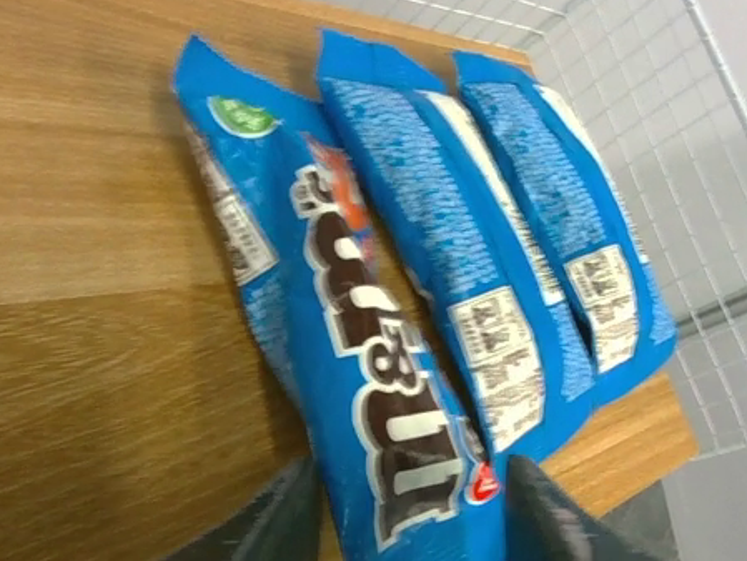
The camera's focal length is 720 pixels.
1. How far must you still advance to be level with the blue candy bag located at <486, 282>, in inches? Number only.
2.7
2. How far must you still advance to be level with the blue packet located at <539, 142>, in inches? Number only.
5.7
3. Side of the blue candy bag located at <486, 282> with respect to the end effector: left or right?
right
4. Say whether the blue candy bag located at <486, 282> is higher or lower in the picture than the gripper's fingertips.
higher
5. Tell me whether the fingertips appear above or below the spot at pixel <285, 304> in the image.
below
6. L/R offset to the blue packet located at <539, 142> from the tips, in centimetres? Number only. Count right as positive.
4.6
